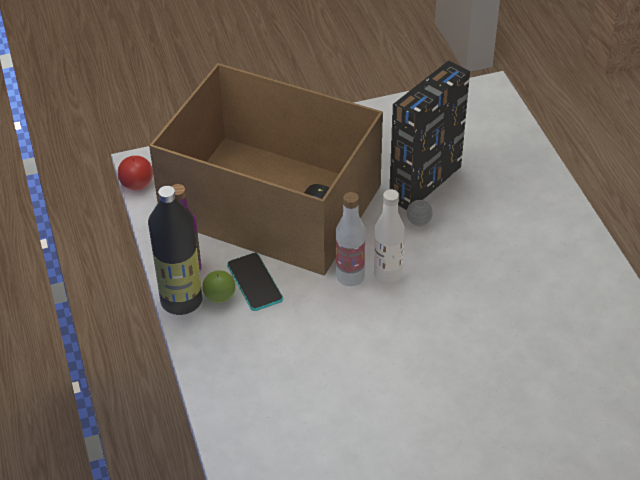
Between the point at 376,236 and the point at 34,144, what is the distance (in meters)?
1.930

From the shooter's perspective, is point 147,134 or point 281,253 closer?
point 281,253

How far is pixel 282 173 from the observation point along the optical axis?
2.894 metres

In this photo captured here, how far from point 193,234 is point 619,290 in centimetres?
89.1

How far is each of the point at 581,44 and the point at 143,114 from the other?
156.1 centimetres

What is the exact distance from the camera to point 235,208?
2.657 metres

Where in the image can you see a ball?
[419,212]

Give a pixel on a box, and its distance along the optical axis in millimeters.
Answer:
(428,133), 2693 millimeters

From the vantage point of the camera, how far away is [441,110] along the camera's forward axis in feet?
8.819

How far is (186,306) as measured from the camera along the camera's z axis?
259.5 cm

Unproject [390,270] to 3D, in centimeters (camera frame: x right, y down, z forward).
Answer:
(14.6, 6.3, 263.3)

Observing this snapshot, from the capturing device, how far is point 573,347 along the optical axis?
2540 mm

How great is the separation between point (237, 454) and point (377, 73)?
228.3 cm

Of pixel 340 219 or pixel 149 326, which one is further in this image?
pixel 149 326

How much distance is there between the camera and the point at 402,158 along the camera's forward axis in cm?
271.4

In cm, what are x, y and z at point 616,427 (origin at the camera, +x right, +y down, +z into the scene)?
(56.1, 35.5, 240.5)

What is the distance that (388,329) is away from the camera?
2.577 metres

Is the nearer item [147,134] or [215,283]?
[215,283]

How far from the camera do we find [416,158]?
2707mm
